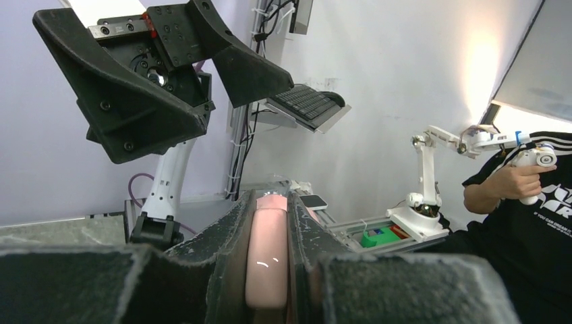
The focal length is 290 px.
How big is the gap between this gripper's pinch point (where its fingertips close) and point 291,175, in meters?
1.169

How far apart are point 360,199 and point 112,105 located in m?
1.629

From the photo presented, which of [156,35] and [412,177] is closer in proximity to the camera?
[156,35]

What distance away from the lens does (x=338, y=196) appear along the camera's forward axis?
1.581 m

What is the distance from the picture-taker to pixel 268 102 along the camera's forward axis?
2.309 ft

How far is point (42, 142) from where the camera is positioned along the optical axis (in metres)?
0.646

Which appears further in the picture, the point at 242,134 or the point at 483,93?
the point at 483,93

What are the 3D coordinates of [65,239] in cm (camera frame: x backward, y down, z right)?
(-63.9, 16.9, -48.7)

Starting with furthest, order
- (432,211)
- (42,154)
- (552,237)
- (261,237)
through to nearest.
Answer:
(432,211) > (552,237) > (42,154) > (261,237)

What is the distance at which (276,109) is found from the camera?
2.246 feet

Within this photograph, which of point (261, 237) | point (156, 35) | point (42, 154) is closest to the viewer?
point (261, 237)

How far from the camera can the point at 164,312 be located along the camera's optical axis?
48 mm

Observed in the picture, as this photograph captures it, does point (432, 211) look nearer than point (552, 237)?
No

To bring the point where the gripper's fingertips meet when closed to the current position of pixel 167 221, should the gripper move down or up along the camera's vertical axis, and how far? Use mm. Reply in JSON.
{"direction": "down", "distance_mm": 89}

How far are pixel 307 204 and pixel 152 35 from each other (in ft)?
2.572

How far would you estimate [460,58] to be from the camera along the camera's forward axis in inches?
63.24

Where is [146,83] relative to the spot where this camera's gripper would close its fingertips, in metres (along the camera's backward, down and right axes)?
(-0.026, -0.066, -0.078)

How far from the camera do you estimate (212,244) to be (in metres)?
0.080

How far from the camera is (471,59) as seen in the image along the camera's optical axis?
1.671 m

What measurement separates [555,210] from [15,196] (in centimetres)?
132.3

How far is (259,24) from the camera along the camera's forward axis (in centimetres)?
71.6

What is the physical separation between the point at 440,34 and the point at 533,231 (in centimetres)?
104.5

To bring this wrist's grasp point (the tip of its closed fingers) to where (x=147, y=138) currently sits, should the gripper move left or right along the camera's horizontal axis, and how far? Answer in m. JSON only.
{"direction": "left", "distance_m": 0.086}

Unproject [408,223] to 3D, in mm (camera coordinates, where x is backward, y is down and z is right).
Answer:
(-929, 192, 394)

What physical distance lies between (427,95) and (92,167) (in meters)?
1.592

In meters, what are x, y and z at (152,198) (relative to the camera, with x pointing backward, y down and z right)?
(-0.534, 0.063, -0.245)

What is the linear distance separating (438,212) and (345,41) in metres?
0.715
